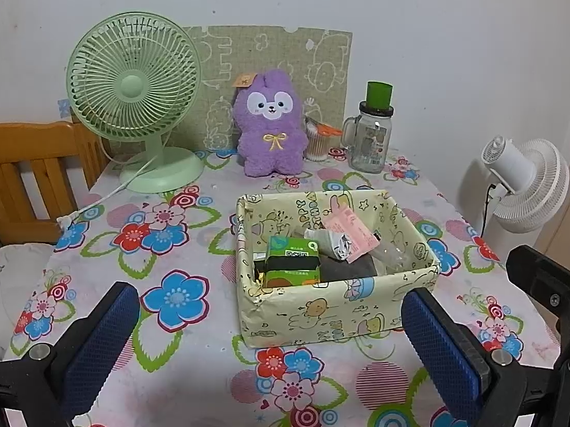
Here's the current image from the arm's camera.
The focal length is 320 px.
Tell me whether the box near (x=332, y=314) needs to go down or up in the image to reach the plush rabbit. Up
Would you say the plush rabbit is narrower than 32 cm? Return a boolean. True
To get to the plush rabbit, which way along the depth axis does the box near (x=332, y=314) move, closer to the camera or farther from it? Farther
